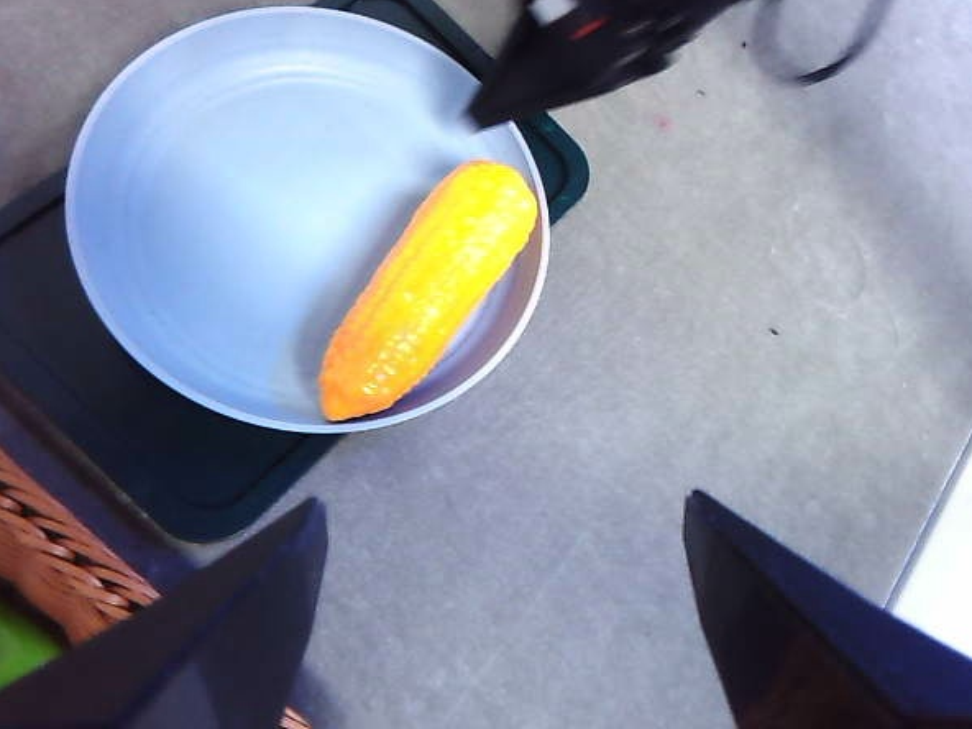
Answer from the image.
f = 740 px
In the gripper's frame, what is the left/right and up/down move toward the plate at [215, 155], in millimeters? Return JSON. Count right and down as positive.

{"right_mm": -136, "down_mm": -28}

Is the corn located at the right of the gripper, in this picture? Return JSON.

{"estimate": false}

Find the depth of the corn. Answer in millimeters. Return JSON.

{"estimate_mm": 310}

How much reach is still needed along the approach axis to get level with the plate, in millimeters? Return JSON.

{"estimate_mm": 249}

